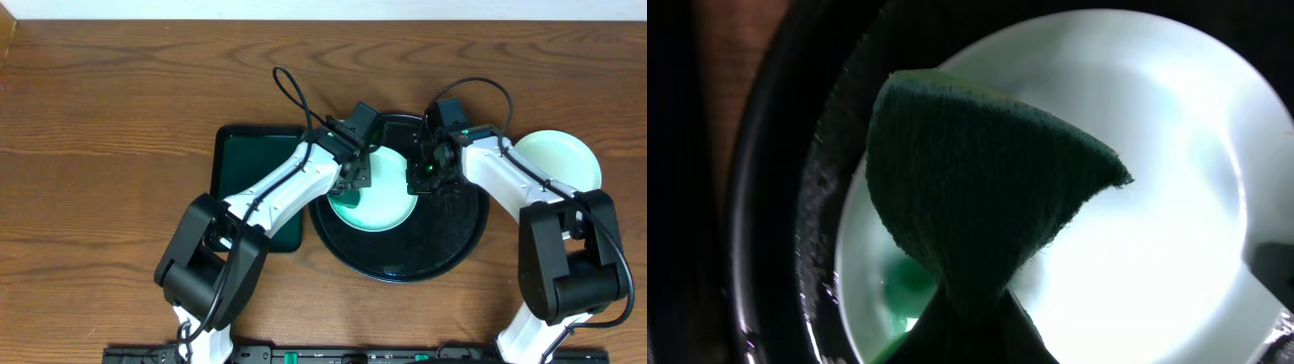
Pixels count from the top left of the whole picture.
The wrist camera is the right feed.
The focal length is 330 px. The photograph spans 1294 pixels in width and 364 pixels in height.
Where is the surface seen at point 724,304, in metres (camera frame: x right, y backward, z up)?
(-0.098, -0.128, -0.048)

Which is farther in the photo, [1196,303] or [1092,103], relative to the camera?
[1196,303]

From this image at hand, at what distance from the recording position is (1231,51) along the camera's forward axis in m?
0.132

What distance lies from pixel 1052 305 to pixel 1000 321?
0.295ft

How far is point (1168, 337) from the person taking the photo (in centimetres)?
16.1

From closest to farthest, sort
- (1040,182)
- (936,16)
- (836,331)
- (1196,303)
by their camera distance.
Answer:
(1040,182) < (936,16) < (836,331) < (1196,303)

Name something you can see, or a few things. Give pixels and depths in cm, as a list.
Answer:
- plate [1152, 203]: 14.6 cm
- dark green sponge [970, 182]: 7.5 cm

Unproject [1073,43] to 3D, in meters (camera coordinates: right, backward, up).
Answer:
(0.038, -0.123, 0.052)

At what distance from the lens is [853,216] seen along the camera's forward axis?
0.130m

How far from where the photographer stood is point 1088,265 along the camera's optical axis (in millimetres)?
149

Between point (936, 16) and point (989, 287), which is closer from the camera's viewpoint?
point (989, 287)

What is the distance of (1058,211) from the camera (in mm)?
75

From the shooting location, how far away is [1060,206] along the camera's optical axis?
0.075m

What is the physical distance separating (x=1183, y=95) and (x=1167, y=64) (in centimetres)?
1.6

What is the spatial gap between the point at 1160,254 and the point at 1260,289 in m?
0.052

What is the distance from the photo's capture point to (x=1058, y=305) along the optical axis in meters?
0.150

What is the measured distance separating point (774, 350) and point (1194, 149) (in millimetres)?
195

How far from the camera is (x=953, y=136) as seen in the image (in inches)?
2.95
